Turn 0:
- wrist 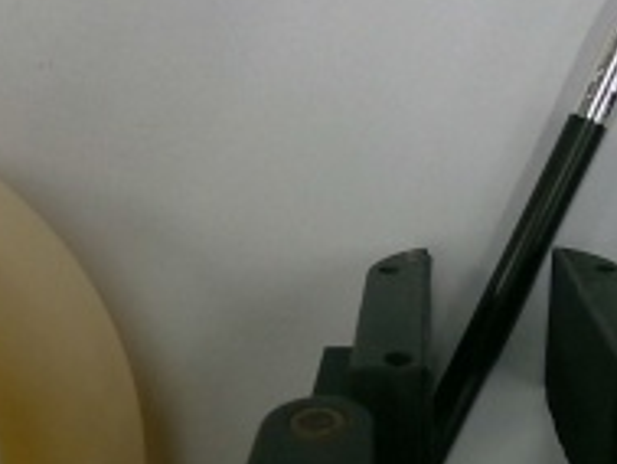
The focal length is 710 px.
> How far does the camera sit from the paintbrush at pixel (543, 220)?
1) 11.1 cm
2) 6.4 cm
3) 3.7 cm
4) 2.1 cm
1)
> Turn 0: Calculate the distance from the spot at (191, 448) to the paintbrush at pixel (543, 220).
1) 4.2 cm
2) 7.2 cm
2)
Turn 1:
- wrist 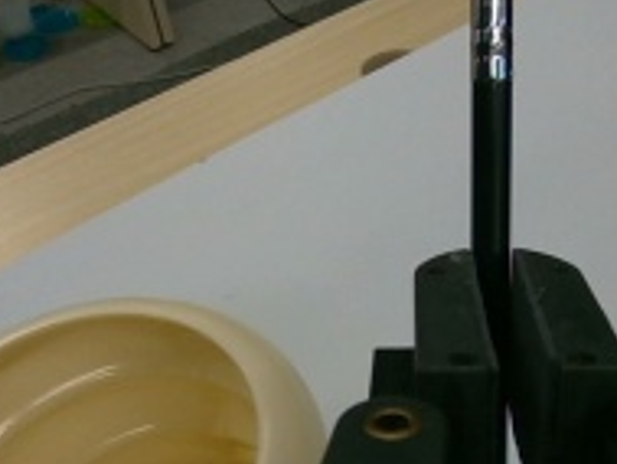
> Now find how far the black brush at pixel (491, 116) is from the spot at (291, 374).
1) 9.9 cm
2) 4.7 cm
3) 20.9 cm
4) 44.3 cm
1)
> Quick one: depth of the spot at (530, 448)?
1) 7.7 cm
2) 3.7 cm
1)
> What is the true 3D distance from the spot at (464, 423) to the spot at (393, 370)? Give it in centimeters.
1.4 cm.
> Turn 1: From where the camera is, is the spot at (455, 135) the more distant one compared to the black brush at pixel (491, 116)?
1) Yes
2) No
1)
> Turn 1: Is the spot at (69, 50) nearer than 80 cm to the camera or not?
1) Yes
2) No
2)
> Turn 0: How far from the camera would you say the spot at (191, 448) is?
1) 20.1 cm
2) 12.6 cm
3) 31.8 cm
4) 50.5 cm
2)
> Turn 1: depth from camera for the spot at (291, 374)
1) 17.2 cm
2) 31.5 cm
1)
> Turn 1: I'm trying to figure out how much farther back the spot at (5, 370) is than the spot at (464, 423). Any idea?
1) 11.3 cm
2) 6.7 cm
1)
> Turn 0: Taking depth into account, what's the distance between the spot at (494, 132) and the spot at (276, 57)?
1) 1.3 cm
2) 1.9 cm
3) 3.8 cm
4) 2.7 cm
3)
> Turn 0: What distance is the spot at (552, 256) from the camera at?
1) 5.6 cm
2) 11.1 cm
2)
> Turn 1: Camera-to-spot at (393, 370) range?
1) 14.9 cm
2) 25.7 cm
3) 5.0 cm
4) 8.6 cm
4)
